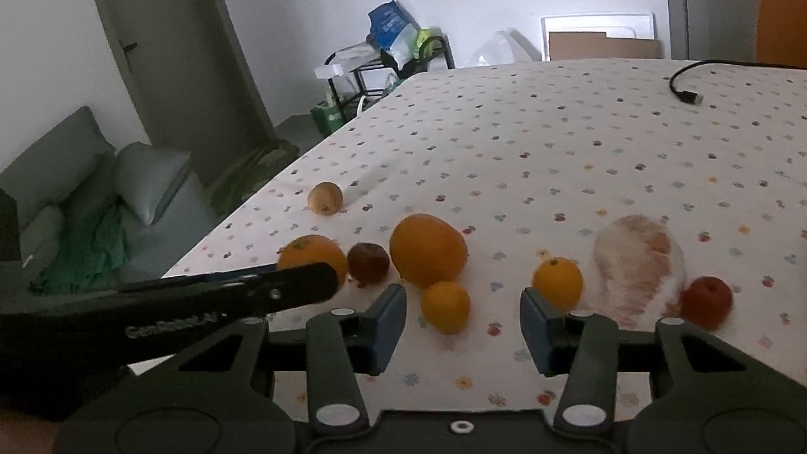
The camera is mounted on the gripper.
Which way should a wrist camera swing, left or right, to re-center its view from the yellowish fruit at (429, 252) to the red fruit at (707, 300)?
right
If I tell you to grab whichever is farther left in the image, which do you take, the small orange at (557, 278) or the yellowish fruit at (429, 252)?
the yellowish fruit
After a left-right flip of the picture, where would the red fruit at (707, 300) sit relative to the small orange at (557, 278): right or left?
left
